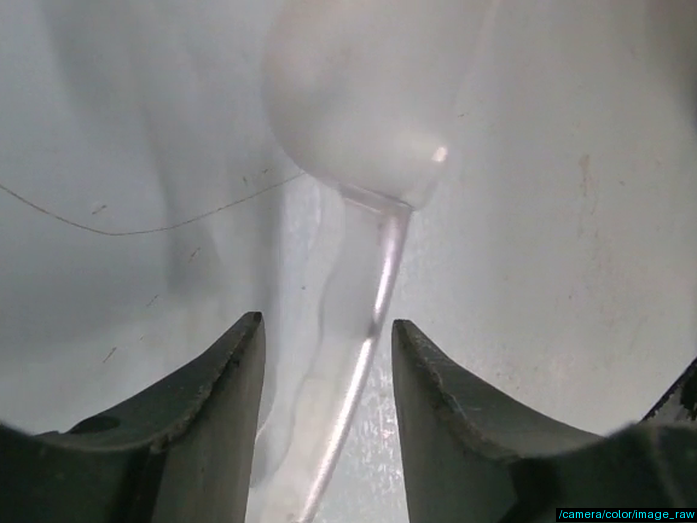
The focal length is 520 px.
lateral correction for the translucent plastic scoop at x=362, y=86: Right.
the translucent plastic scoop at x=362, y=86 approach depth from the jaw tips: 7.5 cm.
